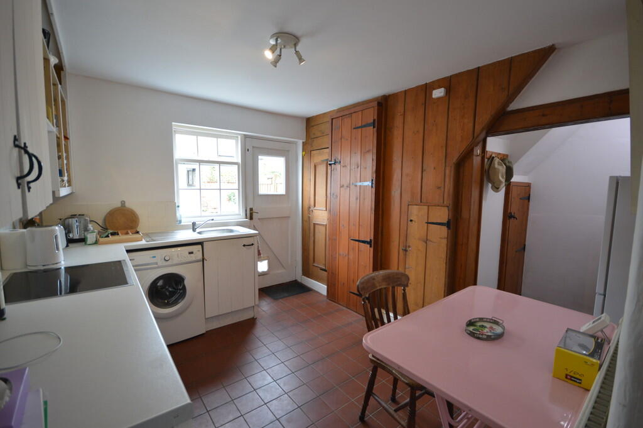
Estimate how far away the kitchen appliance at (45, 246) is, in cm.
152.0
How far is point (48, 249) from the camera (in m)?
1.45
